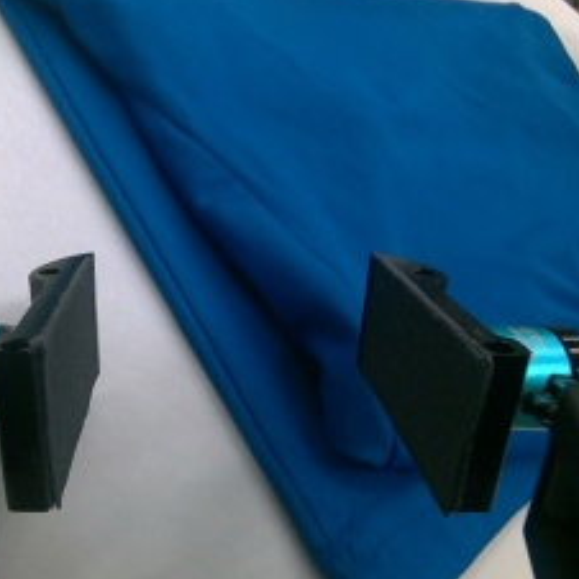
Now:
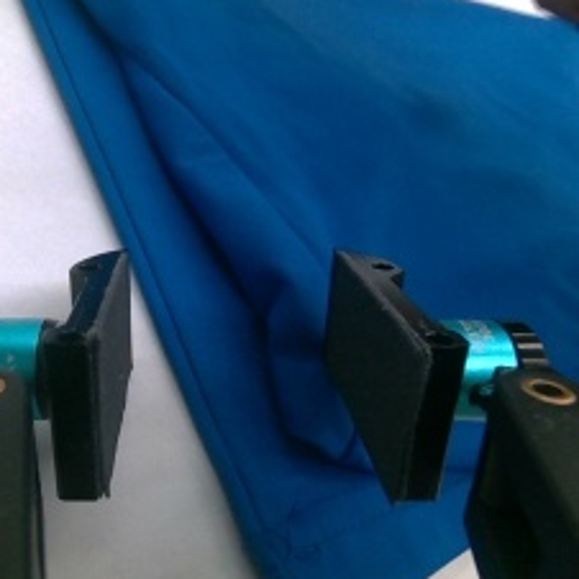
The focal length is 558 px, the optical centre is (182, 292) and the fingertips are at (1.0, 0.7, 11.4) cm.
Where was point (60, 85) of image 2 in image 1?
[73, 132]
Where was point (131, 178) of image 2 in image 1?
[153, 216]
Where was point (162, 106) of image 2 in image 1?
[174, 144]
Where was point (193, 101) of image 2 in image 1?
[200, 134]
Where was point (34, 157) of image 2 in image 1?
[60, 206]
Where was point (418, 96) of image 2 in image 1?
[396, 96]
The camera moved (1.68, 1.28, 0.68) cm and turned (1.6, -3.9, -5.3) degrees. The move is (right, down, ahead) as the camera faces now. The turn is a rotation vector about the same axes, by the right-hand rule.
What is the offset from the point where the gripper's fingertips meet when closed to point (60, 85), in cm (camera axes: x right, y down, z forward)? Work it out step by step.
Same point in image 1: (73, 132)
Lens distortion: small
Without the rotation = (73, 132) rotated by (-1.6, 3.9, 5.3) degrees = (127, 143)
Shift in x = 127 - 60 = 67 px
Pixels from centre = 127 - 182 = -55 px
Depth = (focal length · move right - pixels from centre · move ahead) / shift = (558 · 1.68 - (-55) · 0.68) / 67 = (937.44 - (-37.4)) / 67 = 974.84 / 67 = 14.5 cm
Right of the camera = (x - centre x) · depth / focal length = (60 - 182) · 14.5 / 558 = -3.2 cm
Down from the camera = (y - centre y) · depth / focal length = (85 - 292) · 14.5 / 558 = -5.4 cm
Offset = (right, down, depth) - fingertips = (-3.2, -5.4, 14.5) - (1.0, 0.7, 11.4) = (-4.2, -6.1, 3.1) cm
If I closed now, would that point be between the fingertips? no
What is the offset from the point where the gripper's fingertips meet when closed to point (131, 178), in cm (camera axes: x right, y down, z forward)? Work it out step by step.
Same point in image 1: (153, 216)
Lens distortion: small
Without the rotation = (153, 216) rotated by (-1.6, 3.9, 5.3) degrees = (197, 231)
Shift in x = 197 - 131 = 66 px
Pixels from centre = 197 - 182 = 15 px
Depth = (focal length · move right - pixels from centre · move ahead) / shift = (558 · 1.68 - 15 · 0.68) / 66 = (937.44 - 10.2) / 66 = 927.24 / 66 = 14.0 cm
Right of the camera = (x - centre x) · depth / focal length = (131 - 182) · 14.0 / 558 = -1.3 cm
Down from the camera = (y - centre y) · depth / focal length = (178 - 292) · 14.0 / 558 = -2.9 cm
Offset = (right, down, depth) - fingertips = (-1.3, -2.9, 14.0) - (1.0, 0.7, 11.4) = (-2.3, -3.6, 2.6) cm
If I closed now, would that point be between the fingertips? no
